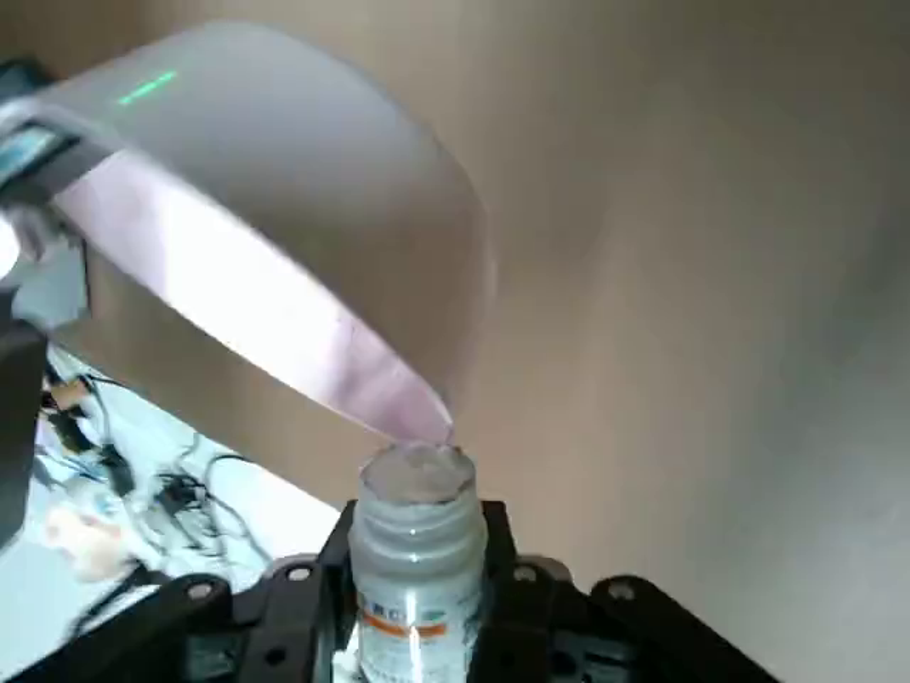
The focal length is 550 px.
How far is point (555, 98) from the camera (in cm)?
31.1
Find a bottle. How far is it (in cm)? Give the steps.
Position in the image: (418, 548)
Endpoints: (351, 562), (485, 562)
Apparent size = 485 - 351 = 134 px
Real size ≈ 2.9 cm
Distance from the camera = focal length · real size / apparent size = 550 · 2.9 / 134 = 11.9 cm
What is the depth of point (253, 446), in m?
0.713
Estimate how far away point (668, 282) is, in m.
0.325
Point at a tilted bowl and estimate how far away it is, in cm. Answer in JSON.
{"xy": [285, 228], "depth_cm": 11.2}
